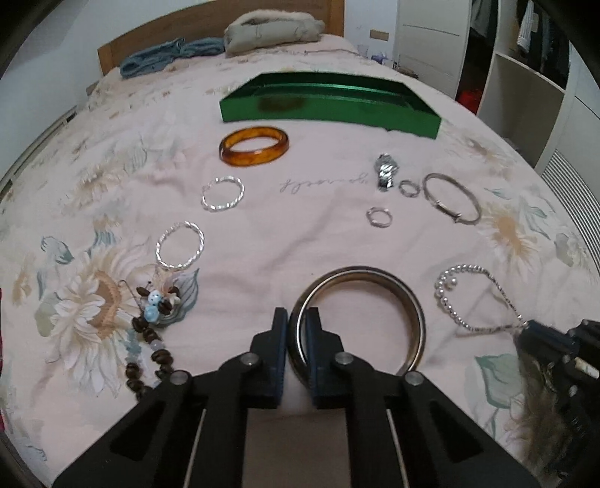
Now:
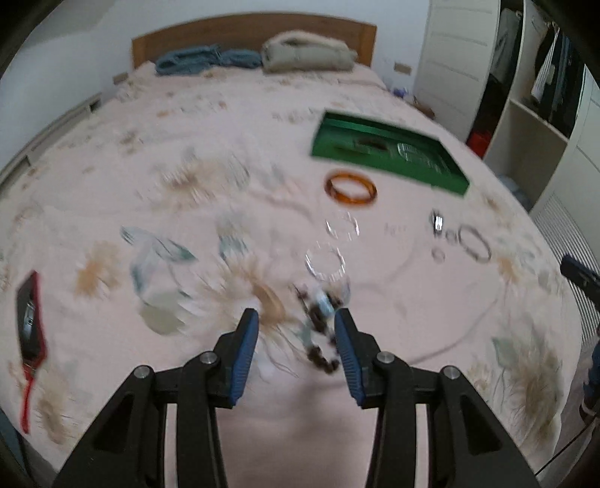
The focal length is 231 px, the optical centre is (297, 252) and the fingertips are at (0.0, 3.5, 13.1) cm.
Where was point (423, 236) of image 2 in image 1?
[355, 191]
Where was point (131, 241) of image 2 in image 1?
[44, 249]
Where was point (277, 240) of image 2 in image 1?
[140, 226]
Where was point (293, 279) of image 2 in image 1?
[135, 272]
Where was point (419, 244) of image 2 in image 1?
[345, 203]
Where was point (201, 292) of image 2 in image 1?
[67, 293]
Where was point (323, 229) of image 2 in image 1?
[196, 201]
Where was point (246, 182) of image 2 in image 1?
[142, 166]
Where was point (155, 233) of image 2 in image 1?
[57, 238]
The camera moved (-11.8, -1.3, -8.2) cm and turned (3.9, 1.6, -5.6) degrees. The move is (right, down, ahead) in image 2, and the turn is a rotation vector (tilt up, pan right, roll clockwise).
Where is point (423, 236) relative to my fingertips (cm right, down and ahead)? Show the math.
Same point in image 1: (355, 191)
Lens distortion: too large to triangulate
Depth by eye ≈ 26.9 cm
Right of the camera ≈ 16.5 cm
Down from the camera ≈ -2.2 cm
Offset = (right, down, depth) - fingertips = (16.5, -2.2, 26.9) - (0.0, 3.5, 13.1) = (16.5, -5.7, 13.8) cm
Between the fingers? no
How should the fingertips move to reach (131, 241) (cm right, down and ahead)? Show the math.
Same point in image 1: (44, 249)
Lens distortion: too large to triangulate
Depth by eye ≈ 22.5 cm
Right of the camera ≈ -20.0 cm
Down from the camera ≈ -1.4 cm
Offset = (right, down, depth) - fingertips = (-20.0, -1.4, 22.5) - (0.0, 3.5, 13.1) = (-20.0, -4.9, 9.4) cm
Between the fingers? no
